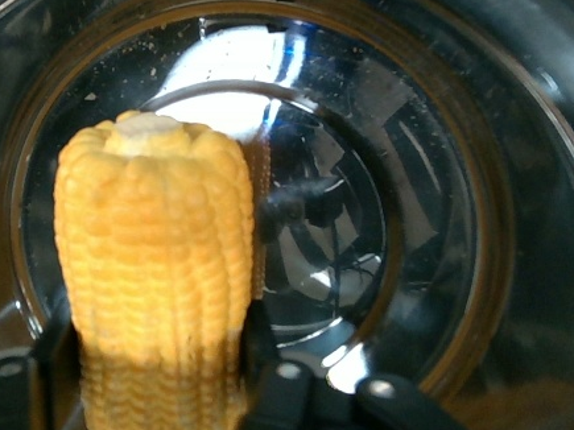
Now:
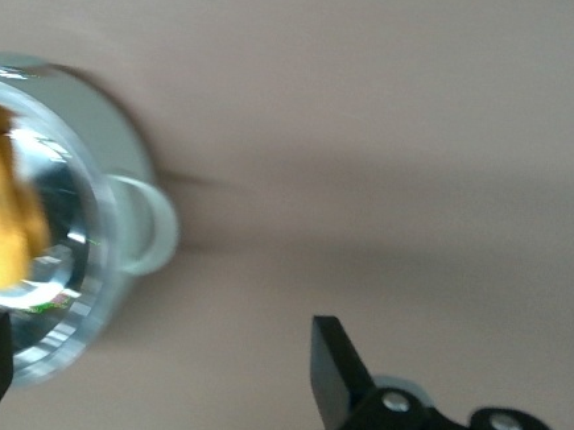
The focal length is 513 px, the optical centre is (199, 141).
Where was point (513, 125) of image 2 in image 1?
out of view
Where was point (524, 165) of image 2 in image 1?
out of view
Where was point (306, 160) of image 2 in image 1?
out of view
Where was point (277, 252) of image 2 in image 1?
out of view
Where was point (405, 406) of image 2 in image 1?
on the gripper
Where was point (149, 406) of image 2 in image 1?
out of view
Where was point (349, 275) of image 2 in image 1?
out of view
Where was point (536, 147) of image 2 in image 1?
out of view
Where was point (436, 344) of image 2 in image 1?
out of view
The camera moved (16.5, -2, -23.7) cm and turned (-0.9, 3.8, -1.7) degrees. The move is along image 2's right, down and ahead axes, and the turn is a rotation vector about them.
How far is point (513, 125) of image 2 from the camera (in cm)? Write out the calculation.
In image 1: out of view, so can't triangulate
Depth: about 43.4 cm
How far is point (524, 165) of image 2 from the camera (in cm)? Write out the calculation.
In image 1: out of view, so can't triangulate
Depth: about 43.7 cm
